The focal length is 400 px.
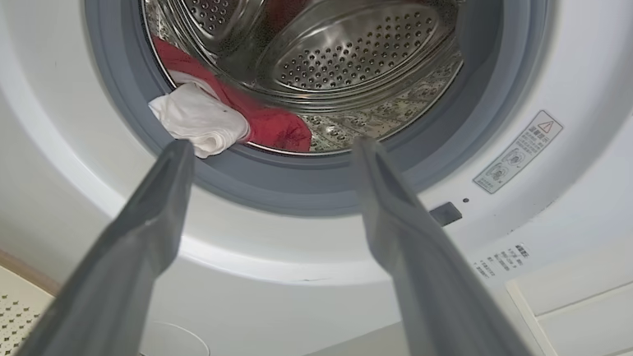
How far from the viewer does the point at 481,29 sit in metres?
0.326

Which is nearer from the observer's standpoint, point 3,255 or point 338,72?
point 3,255

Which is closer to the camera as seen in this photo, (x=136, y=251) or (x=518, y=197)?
(x=136, y=251)

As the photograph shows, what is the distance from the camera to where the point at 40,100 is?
33.9cm

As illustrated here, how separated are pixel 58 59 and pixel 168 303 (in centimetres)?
30.3

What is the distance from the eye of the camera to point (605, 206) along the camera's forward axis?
0.359 metres

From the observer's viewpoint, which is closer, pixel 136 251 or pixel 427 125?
pixel 136 251

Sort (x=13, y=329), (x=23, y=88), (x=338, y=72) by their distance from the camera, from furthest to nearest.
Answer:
(x=338, y=72) → (x=13, y=329) → (x=23, y=88)

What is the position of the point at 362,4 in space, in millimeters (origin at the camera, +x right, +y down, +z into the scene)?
(75, -284, 647)

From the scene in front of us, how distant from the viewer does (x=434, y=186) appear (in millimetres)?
383

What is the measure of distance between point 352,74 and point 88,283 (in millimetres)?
708

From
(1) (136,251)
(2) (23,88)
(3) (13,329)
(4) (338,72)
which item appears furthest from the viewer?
(4) (338,72)

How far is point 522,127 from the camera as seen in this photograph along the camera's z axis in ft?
1.108

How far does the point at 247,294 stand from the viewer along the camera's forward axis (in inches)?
18.25

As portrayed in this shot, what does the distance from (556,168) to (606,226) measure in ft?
0.244

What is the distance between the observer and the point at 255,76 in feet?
2.422

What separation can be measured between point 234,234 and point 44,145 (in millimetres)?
202

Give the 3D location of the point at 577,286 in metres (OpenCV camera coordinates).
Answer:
(1.018, 0.419, 1.729)

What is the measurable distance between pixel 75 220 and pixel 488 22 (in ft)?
1.394

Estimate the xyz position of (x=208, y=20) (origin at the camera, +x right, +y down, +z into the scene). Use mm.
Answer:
(-188, -274, 670)

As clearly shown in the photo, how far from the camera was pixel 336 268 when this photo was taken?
0.446m

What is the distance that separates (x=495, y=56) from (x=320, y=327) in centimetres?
34.8

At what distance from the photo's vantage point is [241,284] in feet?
1.484
